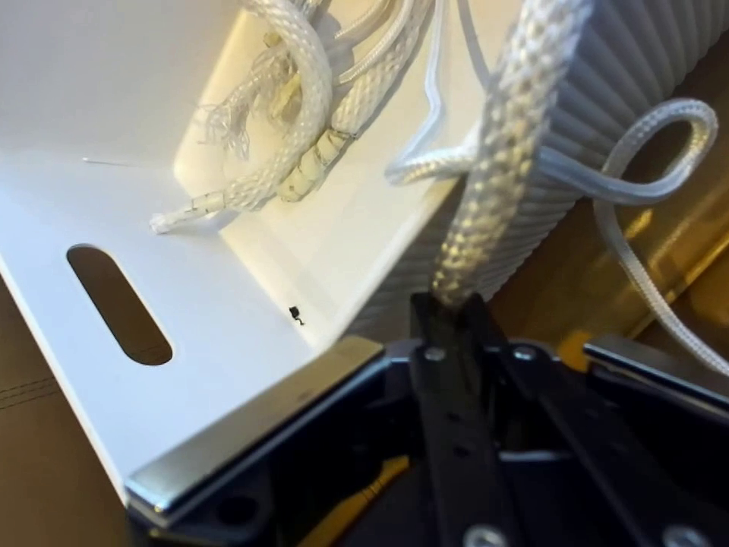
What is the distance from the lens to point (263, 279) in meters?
0.392

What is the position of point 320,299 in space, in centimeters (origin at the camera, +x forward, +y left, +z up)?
(37.2, 2.9, -1.8)

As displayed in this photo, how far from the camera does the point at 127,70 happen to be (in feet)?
1.234

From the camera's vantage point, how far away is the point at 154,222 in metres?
0.376

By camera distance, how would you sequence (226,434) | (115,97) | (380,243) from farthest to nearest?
(115,97)
(380,243)
(226,434)

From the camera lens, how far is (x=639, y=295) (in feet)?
0.891

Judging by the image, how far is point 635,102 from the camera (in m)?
0.199

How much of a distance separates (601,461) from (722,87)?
22.8 cm

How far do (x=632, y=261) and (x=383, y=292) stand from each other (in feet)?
0.468

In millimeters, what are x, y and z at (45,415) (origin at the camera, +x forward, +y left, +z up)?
(301, 174, -78)

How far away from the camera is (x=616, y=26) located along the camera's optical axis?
0.147 metres

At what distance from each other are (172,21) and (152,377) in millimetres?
246

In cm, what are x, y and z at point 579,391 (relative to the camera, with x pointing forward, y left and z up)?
(10.8, -4.1, -2.3)

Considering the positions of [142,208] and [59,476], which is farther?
[142,208]

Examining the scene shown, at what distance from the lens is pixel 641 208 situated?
26.6 centimetres

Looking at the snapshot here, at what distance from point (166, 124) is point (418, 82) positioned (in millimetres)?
209

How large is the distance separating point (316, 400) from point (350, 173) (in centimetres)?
25.6

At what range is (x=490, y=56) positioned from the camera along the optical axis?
292 millimetres

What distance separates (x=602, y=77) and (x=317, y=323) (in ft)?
0.822

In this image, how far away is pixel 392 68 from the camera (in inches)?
12.41

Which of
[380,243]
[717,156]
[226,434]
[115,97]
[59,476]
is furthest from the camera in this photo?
[115,97]

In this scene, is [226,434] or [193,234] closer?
[226,434]

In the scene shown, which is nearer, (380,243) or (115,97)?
(380,243)
